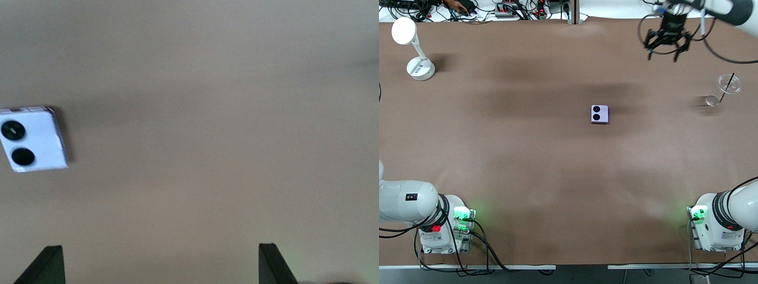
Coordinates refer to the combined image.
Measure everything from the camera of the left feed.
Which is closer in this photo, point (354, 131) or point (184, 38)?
point (184, 38)

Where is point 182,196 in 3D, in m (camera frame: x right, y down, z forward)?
(-0.010, 0.080, 0.492)

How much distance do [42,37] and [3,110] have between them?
0.113 metres

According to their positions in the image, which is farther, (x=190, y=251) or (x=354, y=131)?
(x=190, y=251)

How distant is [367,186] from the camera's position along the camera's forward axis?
490 mm

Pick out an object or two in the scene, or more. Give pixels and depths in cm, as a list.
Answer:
- phone (33, 139): 41.5 cm

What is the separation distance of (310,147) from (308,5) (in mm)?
187

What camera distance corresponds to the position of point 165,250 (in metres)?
0.549

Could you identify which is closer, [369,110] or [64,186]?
[369,110]

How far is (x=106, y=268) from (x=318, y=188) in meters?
0.371

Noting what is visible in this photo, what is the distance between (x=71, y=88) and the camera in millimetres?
401

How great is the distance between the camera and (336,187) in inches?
19.27

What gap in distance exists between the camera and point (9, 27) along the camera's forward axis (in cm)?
36.1

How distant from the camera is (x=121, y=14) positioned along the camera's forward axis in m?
0.358

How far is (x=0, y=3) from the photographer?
1.142 feet

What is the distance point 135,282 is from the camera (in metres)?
0.588

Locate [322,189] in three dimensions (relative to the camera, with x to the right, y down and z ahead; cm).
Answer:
(19.6, 6.9, 49.1)

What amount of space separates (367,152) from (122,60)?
0.349 metres
